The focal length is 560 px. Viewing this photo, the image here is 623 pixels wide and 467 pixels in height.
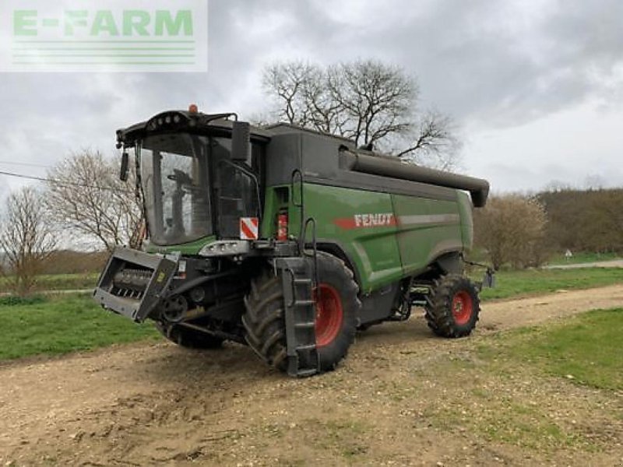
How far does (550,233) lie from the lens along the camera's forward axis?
34688 millimetres

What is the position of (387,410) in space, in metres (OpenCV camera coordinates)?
(0.70, 1.63, 5.16)

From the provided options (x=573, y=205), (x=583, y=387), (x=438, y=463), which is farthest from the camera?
(x=573, y=205)

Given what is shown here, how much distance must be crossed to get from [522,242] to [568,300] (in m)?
16.7

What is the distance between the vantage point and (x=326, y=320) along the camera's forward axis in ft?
22.9

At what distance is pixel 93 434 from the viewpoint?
185 inches

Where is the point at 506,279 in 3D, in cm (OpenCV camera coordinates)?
(795, 189, 2278)

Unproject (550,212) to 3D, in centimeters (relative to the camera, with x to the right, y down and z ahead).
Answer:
(1950, -175, 4566)

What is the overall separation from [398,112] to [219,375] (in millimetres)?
32431

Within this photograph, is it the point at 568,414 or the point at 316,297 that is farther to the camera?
the point at 316,297

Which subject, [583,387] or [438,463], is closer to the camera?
[438,463]

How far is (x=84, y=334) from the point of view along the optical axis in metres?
9.87

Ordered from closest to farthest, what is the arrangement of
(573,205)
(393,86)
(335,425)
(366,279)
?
(335,425) < (366,279) < (393,86) < (573,205)

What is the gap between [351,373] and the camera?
6551 millimetres

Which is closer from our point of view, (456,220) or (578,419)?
(578,419)

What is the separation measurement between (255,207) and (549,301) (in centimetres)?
1070

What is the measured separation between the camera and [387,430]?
464 cm

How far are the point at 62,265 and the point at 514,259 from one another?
23.5 meters

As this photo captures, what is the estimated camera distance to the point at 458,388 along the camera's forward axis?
5.78 meters

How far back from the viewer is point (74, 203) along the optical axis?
76.6 ft

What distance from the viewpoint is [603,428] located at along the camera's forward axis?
4723mm

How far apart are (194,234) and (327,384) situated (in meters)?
2.34

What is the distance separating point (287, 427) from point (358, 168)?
417 cm
